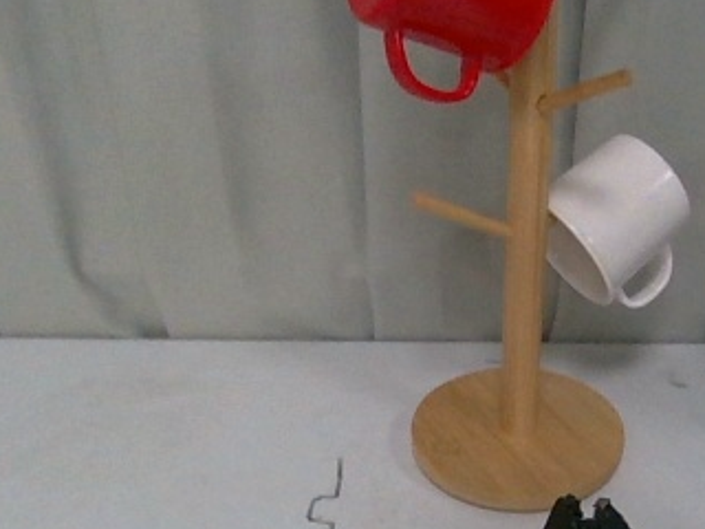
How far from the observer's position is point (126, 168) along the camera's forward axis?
0.558m

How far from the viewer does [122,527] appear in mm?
480

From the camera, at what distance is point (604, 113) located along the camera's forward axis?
0.500 m

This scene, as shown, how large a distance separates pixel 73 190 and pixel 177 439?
17.0cm

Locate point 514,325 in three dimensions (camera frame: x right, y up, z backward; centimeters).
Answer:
(8.8, -3.3, -46.8)

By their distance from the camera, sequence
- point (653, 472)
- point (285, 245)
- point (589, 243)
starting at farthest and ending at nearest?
point (285, 245) → point (653, 472) → point (589, 243)

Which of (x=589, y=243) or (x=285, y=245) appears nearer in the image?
(x=589, y=243)

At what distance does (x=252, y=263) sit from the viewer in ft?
1.944

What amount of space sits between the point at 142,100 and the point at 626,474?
0.349m

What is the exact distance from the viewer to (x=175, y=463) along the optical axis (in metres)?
0.526

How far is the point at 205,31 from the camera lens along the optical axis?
0.505 meters

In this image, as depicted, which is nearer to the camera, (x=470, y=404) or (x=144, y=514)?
(x=144, y=514)

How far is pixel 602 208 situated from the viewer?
443mm

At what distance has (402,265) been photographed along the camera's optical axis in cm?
57.5

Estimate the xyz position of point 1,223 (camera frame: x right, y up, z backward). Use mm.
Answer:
(-218, 24, -593)

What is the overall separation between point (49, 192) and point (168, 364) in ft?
0.446

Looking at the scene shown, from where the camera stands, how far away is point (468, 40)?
37.7 centimetres

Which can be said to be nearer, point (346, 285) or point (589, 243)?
point (589, 243)

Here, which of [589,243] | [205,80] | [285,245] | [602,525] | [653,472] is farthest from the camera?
[285,245]

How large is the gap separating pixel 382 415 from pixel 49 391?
22.1 centimetres

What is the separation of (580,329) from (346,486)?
21.1cm

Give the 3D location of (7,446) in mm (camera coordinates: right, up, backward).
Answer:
(-203, -109, -553)

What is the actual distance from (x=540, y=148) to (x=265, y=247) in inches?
8.77
